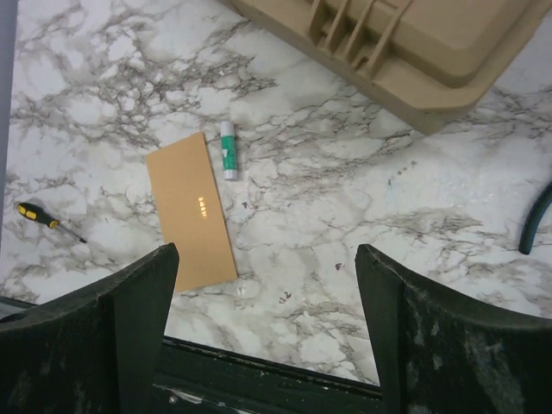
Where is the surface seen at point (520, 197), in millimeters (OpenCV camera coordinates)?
(265, -14, 366)

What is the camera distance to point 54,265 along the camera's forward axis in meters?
0.600

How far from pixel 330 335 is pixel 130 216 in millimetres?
359

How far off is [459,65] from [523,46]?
2.18 inches

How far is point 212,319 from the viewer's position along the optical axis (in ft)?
1.608

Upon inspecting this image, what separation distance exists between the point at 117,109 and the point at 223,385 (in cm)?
46.4

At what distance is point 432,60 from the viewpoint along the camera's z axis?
0.668 feet

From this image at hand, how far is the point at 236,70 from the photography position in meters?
0.486

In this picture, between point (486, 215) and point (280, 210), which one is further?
point (280, 210)

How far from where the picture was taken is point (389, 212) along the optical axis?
412 millimetres

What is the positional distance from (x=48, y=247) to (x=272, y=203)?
440 millimetres

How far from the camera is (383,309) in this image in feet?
0.367

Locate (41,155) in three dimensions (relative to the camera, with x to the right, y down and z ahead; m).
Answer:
(-0.437, -0.099, 0.616)

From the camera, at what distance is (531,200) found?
14.28 inches

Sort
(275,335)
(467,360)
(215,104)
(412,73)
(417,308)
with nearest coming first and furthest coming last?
(467,360) → (417,308) → (412,73) → (275,335) → (215,104)

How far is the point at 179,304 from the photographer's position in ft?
1.672

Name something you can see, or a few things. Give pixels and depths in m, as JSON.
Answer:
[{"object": "yellow-black screwdriver", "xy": [47, 221], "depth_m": 0.592}, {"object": "case", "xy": [431, 52], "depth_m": 0.201}]

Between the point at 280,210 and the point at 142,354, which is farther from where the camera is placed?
the point at 280,210
